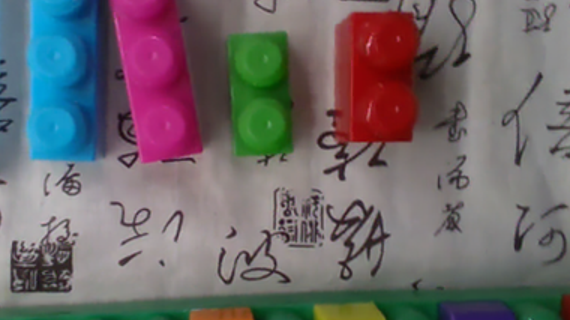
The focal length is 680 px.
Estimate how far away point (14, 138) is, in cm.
35.5
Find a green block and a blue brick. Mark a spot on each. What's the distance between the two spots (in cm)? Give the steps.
Green block: at (261, 104), depth ≈ 32.6 cm
Blue brick: at (65, 56), depth ≈ 30.0 cm
Difference across the image ≈ 9.0 cm
Depth difference = 32.6 − 30.0 = 2.6 cm
Straight-line distance = √(difference across the image² + depth difference²) = √(9.0² + 2.6²) = 9.4 cm
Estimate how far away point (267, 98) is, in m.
0.330
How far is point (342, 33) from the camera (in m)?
0.347
